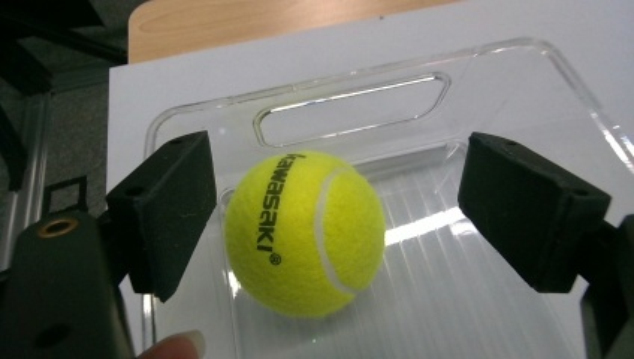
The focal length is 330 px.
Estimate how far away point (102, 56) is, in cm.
105.7
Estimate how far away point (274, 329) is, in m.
0.151
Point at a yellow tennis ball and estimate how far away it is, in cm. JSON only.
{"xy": [304, 231], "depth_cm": 11.2}
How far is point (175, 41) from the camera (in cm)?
27.3
